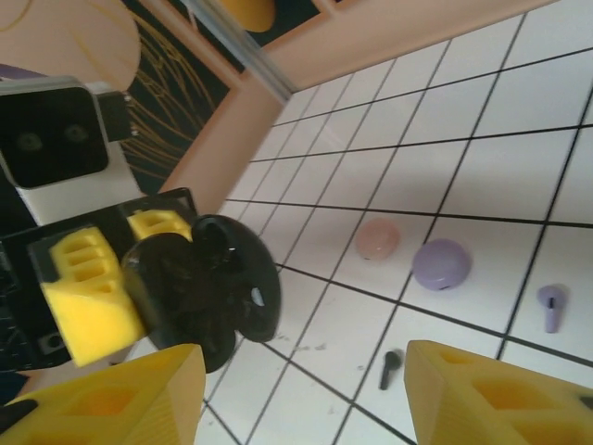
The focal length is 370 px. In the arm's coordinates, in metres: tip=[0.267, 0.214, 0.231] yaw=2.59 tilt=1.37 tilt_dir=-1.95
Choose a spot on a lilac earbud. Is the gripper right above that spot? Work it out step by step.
Lilac earbud: at (550, 296)
Where the gripper would land: below the image
Offset right in the image ≈ 0.055 m
Offset up in the image ≈ 0.109 m
Image right, in the arm's axes = (cos(yaw), sin(yaw)) = (cos(2.59), sin(2.59)) = (-0.852, 0.524)
Image up, in the arm's axes = (-sin(yaw), cos(yaw)) = (-0.524, -0.852)
Move = offset right × image right + offset up × image up = 0.055 × (-0.852, 0.524) + 0.109 × (-0.524, -0.852) = (-0.104, -0.064) m
Target = tip + move = (0.267, 0.214) + (-0.104, -0.064) = (0.163, 0.150) m
Distance to move = √((-0.104)² + (-0.064)²) = 0.122 m
Lined up (within 0.02 m)? 0.122 ≥ 0.02, so no
